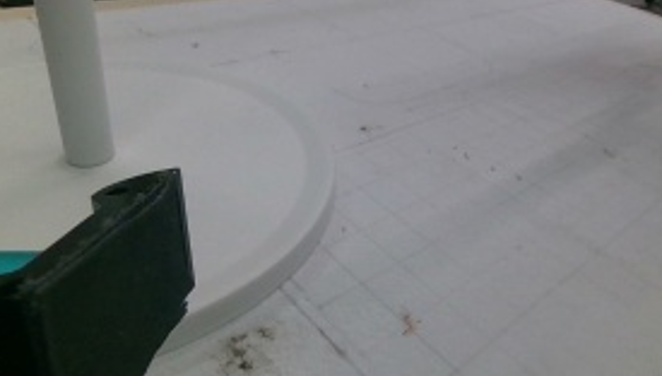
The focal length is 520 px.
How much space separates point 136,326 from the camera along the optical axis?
79 mm

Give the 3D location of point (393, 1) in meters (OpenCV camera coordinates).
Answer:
(0.069, -0.203, 0.555)

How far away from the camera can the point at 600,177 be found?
0.933 feet

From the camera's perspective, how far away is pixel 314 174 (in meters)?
0.241

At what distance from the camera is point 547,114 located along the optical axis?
35.1cm

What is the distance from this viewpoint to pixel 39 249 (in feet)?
0.623

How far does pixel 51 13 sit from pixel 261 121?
10.8 centimetres

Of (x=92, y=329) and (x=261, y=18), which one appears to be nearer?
(x=92, y=329)

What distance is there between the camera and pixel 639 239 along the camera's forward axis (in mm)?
240

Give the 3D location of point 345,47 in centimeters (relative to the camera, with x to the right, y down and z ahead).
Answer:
(1.2, -11.4, 41.9)

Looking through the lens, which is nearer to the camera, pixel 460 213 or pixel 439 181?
pixel 460 213

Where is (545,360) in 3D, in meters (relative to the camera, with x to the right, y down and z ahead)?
(0.075, 0.060, 0.178)

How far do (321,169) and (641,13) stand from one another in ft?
2.049

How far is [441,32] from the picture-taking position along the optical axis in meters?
0.479

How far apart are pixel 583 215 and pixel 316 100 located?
17.2 cm

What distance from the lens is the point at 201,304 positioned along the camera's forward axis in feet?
0.568

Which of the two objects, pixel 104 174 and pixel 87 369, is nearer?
pixel 87 369

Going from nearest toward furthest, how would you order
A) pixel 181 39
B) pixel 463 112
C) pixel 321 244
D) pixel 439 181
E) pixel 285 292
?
pixel 285 292
pixel 321 244
pixel 439 181
pixel 463 112
pixel 181 39

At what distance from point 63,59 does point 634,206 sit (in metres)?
0.273

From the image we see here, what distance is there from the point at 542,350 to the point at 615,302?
0.157 feet

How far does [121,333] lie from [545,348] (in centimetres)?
15.4

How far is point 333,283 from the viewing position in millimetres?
202

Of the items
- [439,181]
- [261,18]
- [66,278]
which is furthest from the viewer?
[261,18]
